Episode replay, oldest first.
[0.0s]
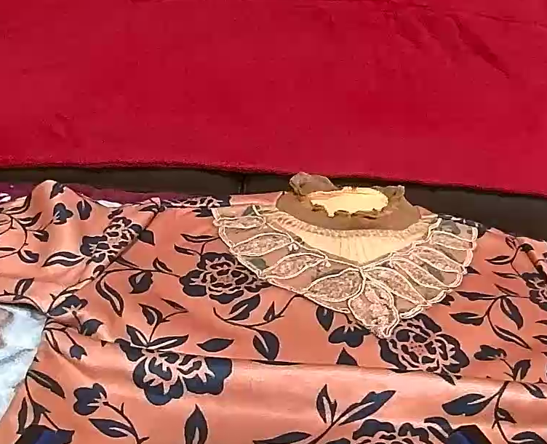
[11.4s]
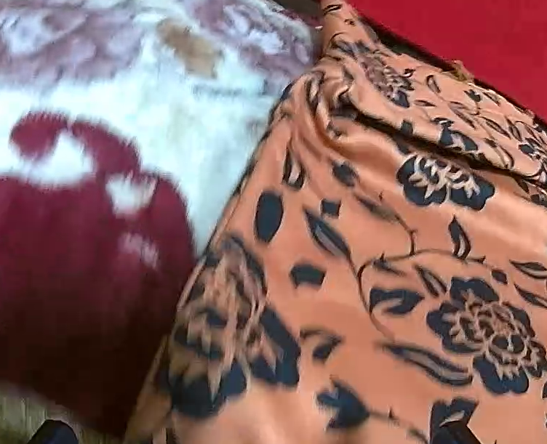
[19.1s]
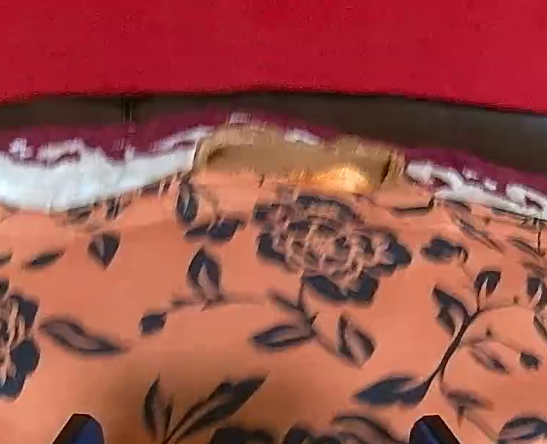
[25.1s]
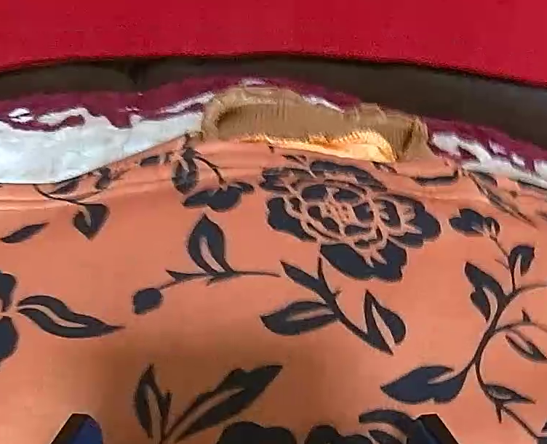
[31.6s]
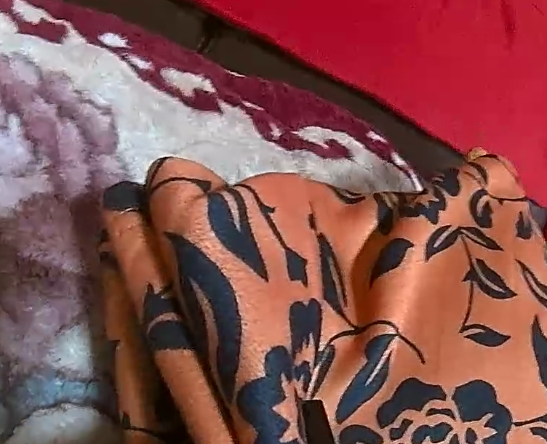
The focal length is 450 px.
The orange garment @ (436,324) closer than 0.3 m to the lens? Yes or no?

yes

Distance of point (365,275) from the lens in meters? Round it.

0.16

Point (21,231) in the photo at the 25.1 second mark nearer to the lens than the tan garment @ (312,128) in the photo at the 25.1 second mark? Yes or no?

yes

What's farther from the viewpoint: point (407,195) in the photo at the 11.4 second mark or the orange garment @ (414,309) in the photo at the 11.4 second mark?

point (407,195) in the photo at the 11.4 second mark

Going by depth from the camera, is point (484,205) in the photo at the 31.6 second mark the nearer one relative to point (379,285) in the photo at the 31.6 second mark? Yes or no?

no

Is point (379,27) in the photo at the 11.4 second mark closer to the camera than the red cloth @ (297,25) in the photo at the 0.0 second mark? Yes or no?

yes

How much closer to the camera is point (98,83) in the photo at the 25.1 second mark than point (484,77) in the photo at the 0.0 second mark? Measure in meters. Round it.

0.15

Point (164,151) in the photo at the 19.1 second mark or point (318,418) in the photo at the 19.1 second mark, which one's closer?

point (318,418) in the photo at the 19.1 second mark

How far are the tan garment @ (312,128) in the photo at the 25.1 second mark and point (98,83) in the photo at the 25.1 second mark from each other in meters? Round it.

0.26

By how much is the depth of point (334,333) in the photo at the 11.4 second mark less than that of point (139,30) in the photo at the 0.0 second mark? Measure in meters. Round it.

0.43

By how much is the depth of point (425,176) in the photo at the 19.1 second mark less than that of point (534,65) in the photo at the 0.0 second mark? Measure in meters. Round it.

0.19

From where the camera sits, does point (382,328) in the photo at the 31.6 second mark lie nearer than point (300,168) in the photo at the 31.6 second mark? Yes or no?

yes

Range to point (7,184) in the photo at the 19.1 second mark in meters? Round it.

0.30

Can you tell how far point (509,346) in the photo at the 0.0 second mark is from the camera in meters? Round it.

0.30

